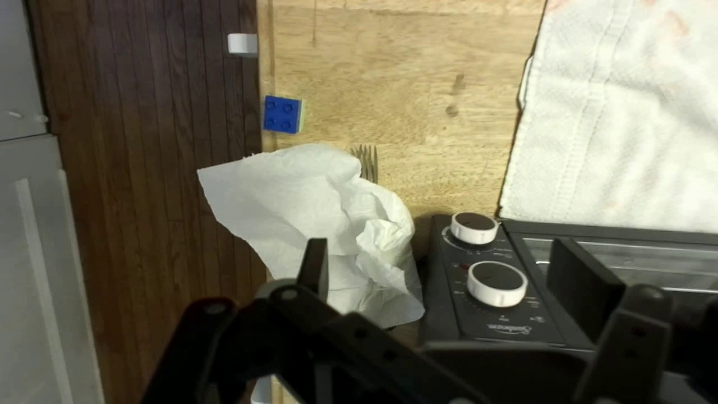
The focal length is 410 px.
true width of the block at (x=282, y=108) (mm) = 35
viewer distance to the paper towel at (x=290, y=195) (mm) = 412
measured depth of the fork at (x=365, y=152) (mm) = 444
